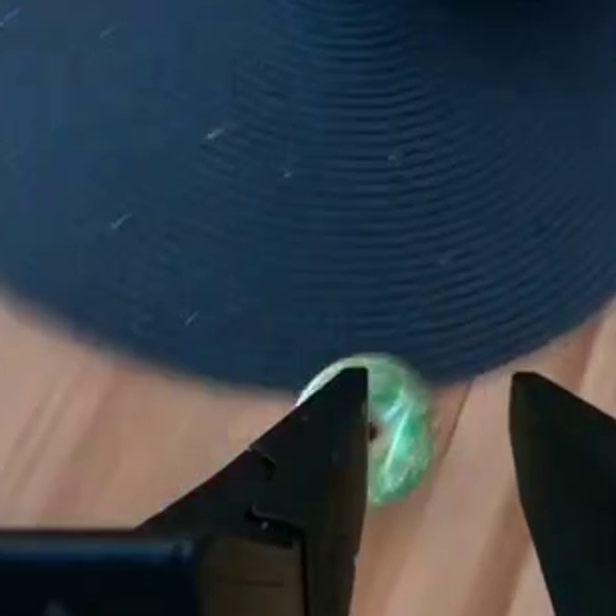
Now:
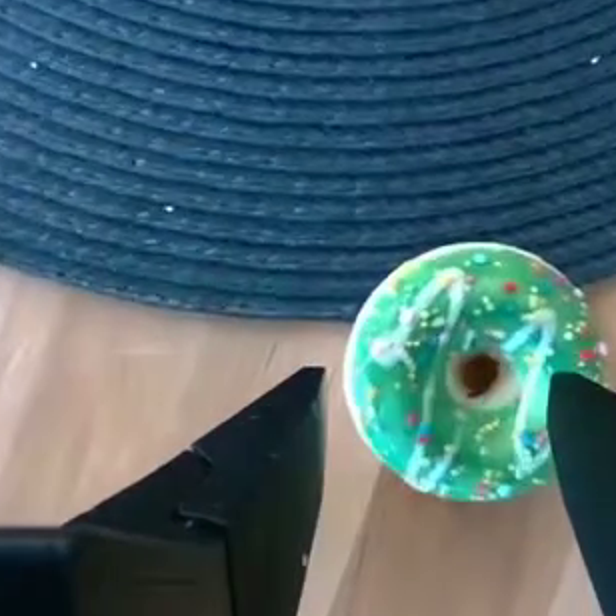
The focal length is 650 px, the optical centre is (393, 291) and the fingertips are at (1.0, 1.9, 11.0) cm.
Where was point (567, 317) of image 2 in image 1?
[419, 404]
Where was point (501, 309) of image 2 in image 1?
[384, 393]
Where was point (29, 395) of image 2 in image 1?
[81, 431]
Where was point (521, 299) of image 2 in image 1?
[395, 389]
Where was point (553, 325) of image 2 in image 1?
[411, 407]
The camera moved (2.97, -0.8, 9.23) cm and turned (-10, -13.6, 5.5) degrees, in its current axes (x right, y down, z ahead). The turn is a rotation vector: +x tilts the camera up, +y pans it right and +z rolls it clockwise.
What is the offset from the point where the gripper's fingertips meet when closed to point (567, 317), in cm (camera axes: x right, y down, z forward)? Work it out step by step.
Same point in image 1: (419, 404)
Lens distortion: small
With the camera's turn undone = (419, 404) rotated by (10, 13.6, -5.5) degrees = (582, 281)
Shift in y = 281 - 317 = -36 px
Pixels from centre = 281 - 291 = -10 px
Depth = (focal length · move down - pixels from centre · move ahead) / shift = (650 · (-0.8) - (-10) · 9.23) / (-36) = (-520 - (-92.3)) / (-36) = -427.7 / (-36) = 11.9 cm
Right of the camera = (x - centre x) · depth / focal length = (567 - 393) · 11.9 / 650 = 3.2 cm
Down from the camera = (y - centre y) · depth / focal length = (317 - 291) · 11.9 / 650 = 0.5 cm
From the fingertips = (right, down, depth) - fingertips = (3.2, 0.5, 11.9) - (1.0, 1.9, 11.0) = (2.2, -1.4, 0.9) cm
Between the fingers? maybe
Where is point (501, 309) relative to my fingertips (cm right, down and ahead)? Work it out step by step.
Same point in image 1: (384, 393)
Lens distortion: small
With the camera's turn undone = (384, 393) rotated by (10, 13.6, -5.5) degrees = (545, 272)
Shift in x = 545 - 501 = 44 px
Pixels from centre = 545 - 393 = 152 px
Depth = (focal length · move right - pixels from centre · move ahead) / shift = (650 · 2.97 - 152 · 9.23) / 44 = (1930.5 - 1402.96) / 44 = 527.54 / 44 = 12.0 cm
Right of the camera = (x - centre x) · depth / focal length = (501 - 393) · 12.0 / 650 = 2.0 cm
Down from the camera = (y - centre y) · depth / focal length = (309 - 291) · 12.0 / 650 = 0.3 cm
From the fingertips = (right, down, depth) - fingertips = (2.0, 0.3, 12.0) - (1.0, 1.9, 11.0) = (1.0, -1.6, 1.0) cm
Between the fingers? no
